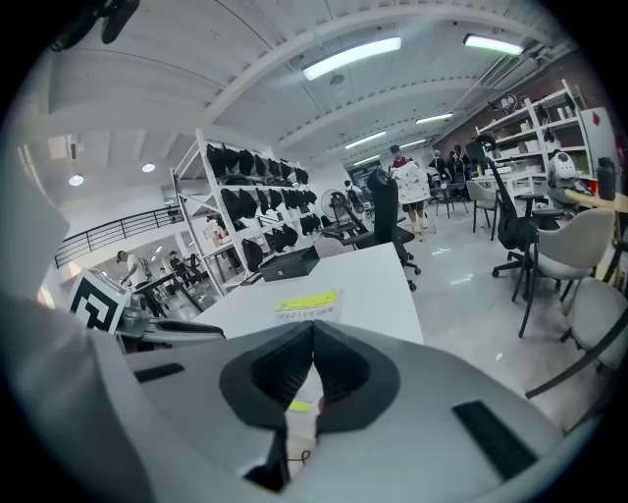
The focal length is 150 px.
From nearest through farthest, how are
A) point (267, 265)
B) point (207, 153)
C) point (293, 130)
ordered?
point (267, 265) < point (207, 153) < point (293, 130)

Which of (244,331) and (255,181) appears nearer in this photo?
(244,331)

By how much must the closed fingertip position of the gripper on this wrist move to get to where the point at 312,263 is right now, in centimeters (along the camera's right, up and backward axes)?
(0.1, -0.5, -50.4)

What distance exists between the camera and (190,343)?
0.12m

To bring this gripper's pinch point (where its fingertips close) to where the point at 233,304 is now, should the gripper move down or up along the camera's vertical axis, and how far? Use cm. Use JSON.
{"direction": "down", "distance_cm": 17.0}

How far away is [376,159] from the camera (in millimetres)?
4025

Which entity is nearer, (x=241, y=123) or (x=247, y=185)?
(x=247, y=185)

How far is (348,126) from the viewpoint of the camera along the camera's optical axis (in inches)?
120.00

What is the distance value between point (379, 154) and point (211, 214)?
190.11 inches

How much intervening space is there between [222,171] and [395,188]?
130.1cm

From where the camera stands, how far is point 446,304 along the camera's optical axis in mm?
902

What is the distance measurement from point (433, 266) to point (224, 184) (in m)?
2.35

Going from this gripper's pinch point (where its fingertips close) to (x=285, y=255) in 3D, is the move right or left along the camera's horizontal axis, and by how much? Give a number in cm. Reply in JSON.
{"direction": "left", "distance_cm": 13.1}

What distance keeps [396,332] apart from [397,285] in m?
0.13

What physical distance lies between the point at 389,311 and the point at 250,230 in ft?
3.81

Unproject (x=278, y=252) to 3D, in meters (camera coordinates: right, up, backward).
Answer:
(-0.353, -0.031, -1.432)

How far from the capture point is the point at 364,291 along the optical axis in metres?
0.33

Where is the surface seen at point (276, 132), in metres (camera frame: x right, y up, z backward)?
(-0.788, 2.452, -2.561)

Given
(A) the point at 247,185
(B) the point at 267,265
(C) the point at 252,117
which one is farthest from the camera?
(C) the point at 252,117

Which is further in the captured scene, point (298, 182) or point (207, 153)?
point (298, 182)

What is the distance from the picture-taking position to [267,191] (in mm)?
1434

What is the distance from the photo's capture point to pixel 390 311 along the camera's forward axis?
0.24 m

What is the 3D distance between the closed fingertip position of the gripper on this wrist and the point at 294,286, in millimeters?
410

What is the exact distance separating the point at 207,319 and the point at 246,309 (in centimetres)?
20.2

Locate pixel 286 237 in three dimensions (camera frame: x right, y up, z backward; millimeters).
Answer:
(-282, 127, -1470)

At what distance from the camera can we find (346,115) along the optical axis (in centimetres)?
239.9

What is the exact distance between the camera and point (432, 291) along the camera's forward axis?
43.63 inches
